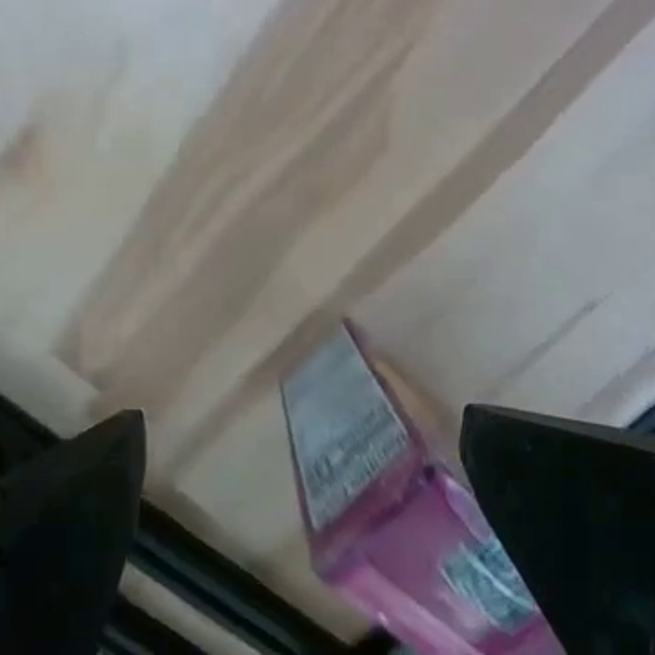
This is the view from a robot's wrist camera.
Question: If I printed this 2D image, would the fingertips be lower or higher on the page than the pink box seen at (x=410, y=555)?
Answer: higher

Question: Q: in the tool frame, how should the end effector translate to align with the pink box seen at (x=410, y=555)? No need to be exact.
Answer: 3 cm to the right; 5 cm down

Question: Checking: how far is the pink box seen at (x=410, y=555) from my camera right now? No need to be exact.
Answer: 14 cm

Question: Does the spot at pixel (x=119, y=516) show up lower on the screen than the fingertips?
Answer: yes

